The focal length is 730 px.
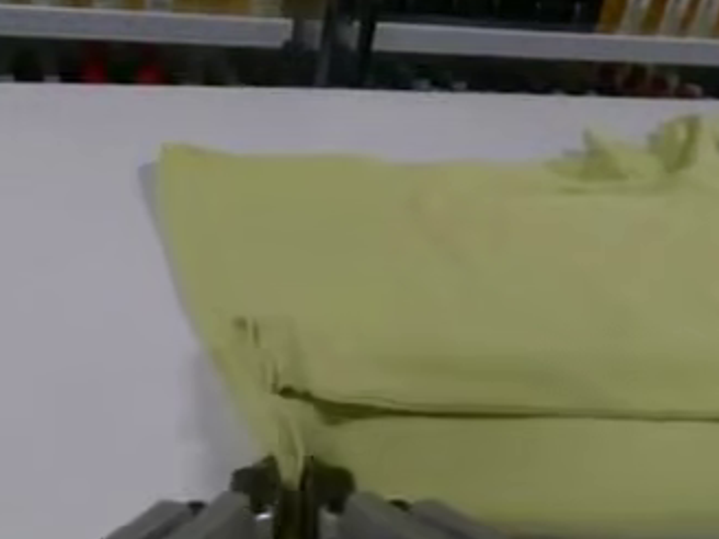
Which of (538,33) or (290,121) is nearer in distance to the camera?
(290,121)

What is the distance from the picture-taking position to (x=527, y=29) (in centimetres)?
117.8

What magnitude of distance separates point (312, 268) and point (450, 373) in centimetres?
8.9

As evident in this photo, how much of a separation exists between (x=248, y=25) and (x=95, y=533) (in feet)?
2.953

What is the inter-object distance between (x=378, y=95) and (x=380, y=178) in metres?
0.155

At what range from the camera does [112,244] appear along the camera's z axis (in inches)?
12.89

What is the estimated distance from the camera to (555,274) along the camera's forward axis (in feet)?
1.257

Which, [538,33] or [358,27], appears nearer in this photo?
[358,27]

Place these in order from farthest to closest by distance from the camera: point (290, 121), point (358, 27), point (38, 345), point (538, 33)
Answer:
point (538, 33) > point (358, 27) > point (290, 121) > point (38, 345)

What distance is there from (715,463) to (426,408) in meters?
0.106

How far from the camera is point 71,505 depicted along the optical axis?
20.3cm

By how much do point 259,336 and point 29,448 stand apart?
4.03 inches

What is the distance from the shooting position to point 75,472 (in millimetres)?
213

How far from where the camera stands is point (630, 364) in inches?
12.65

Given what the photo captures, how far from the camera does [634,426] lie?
0.964 feet

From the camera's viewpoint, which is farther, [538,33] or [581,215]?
[538,33]

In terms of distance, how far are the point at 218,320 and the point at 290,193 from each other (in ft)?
0.415

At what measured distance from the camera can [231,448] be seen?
0.240 metres

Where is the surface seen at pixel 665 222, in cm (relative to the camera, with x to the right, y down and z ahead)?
(17.6, -2.7, 45.9)

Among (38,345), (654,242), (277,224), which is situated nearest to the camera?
(38,345)

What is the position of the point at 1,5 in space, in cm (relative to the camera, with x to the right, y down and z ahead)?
(-45.2, -33.4, 86.7)

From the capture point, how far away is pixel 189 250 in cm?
33.5

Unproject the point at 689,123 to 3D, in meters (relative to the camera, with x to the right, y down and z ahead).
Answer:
(0.232, -0.103, 0.566)
